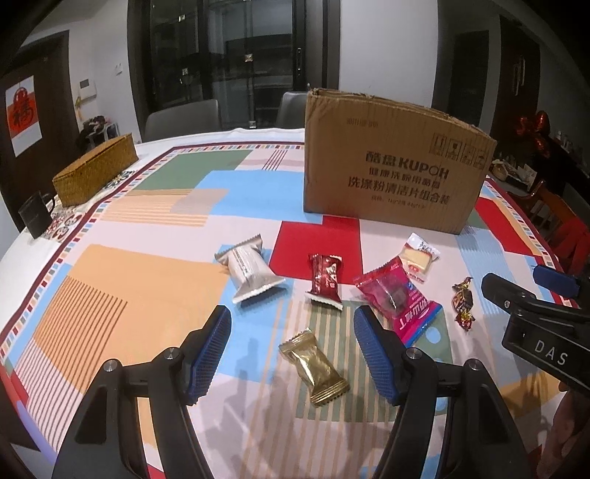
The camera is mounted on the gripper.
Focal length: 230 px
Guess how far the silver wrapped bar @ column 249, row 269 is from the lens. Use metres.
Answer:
around 0.191 meters
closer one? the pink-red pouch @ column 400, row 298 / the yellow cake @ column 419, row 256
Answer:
the pink-red pouch
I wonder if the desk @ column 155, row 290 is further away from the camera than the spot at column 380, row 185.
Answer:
no
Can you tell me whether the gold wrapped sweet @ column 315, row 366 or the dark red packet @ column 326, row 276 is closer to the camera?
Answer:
the gold wrapped sweet
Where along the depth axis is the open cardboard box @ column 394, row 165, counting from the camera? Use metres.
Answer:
around 0.218 meters
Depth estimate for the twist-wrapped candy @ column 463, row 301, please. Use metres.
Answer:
around 0.172 meters
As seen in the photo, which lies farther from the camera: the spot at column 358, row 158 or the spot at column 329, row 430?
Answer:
the spot at column 358, row 158
